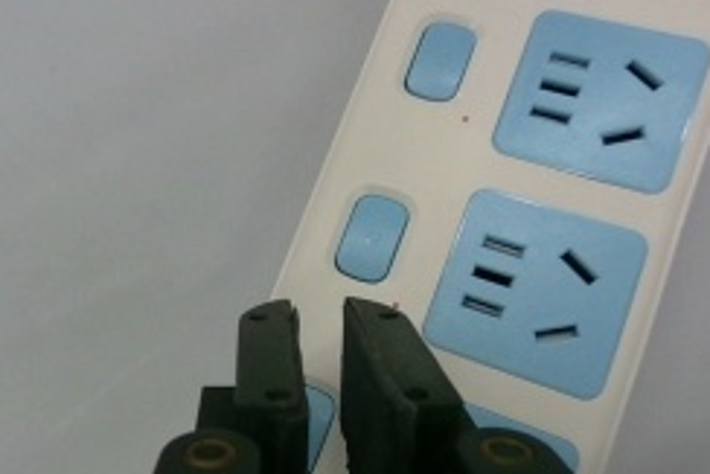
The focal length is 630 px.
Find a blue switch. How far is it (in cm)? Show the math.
Position in the image: (449, 39)
Opposite edges: (414, 53), (464, 69)
Size in the image = √((464 - 414)² + (69 - 53)²) = 52 px
Physical size ≈ 1.1 cm
Depth = focal length × physical size / size in the image = 630 × 1.1 / 52 = 13.3 cm
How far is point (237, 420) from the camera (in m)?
0.077
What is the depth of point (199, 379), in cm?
16.2
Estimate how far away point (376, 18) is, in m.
0.173
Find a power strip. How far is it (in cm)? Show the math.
Position in the image: (496, 213)
Opposite edges: (301, 221), (644, 333)
Size in the image = √((644 - 301)² + (333 - 221)²) = 361 px
Physical size ≈ 6.9 cm
Depth = focal length × physical size / size in the image = 630 × 6.9 / 361 = 12.0 cm
